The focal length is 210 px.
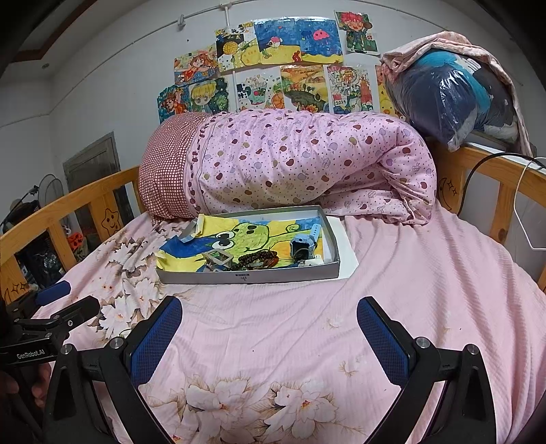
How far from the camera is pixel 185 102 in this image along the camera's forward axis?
1.043 meters

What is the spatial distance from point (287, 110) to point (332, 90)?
0.623 meters

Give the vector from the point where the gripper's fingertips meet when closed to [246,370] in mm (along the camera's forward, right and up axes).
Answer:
(81, -28, -119)

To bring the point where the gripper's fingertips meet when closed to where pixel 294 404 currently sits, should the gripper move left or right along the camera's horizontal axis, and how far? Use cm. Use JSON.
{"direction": "right", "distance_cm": 2.5}

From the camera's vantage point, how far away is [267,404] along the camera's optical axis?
166 mm

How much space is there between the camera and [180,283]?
1.228ft

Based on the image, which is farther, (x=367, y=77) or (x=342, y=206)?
(x=367, y=77)

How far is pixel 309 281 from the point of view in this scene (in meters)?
0.341

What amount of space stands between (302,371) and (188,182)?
21.30 inches

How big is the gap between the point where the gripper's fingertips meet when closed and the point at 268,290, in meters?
0.214

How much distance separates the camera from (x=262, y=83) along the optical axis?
976 mm

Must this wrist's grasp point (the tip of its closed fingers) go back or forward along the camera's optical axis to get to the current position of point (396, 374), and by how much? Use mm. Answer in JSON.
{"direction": "back", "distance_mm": 70}

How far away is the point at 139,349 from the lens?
63 millimetres

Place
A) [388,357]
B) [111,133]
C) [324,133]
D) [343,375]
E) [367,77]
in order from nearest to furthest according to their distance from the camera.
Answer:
[388,357]
[343,375]
[324,133]
[367,77]
[111,133]

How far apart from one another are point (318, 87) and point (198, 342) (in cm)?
129.1

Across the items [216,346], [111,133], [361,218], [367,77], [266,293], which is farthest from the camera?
[111,133]

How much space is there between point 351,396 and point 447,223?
16.76 inches

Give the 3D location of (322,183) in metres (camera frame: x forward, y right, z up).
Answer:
(0.487, 0.129, 0.132)

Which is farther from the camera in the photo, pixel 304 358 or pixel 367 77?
pixel 367 77

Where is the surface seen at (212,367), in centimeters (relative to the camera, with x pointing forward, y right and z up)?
(21.7, -7.0, -15.9)

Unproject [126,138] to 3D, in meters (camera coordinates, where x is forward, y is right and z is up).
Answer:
(1.157, -1.054, 0.736)

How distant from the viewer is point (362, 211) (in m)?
0.491

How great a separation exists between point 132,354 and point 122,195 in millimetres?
1802

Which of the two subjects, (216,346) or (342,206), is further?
(342,206)

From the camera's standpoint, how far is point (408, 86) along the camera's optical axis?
0.382 metres

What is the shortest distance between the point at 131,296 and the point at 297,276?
1.000 ft

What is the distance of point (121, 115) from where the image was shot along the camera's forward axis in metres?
1.071
